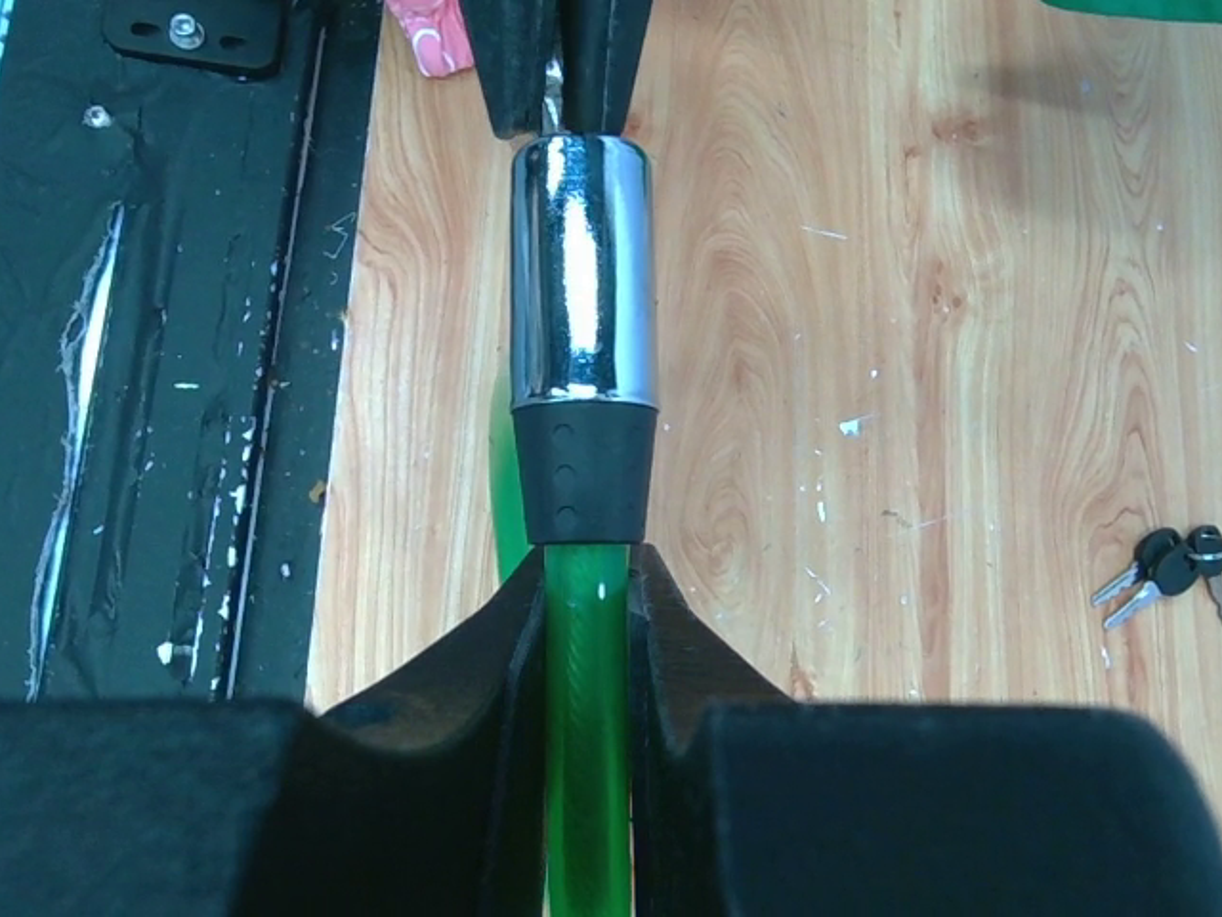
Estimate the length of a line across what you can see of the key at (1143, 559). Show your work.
Physical size ≈ 4.9 cm
Endpoints: (1103, 602), (1172, 529)
Size in pixels = √((1172 - 1103)² + (602 - 529)²) = 100 px
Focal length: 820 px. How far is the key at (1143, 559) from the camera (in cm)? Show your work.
Depth = focal length × physical size / size in pixels = 820 × 4.9 / 100 = 40.2 cm
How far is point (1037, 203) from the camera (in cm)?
41.1
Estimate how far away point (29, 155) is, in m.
0.33
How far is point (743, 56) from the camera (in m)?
0.40
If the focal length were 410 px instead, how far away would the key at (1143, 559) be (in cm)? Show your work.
Depth = focal length × physical size / size in pixels = 410 × 4.9 / 100 = 20.1 cm
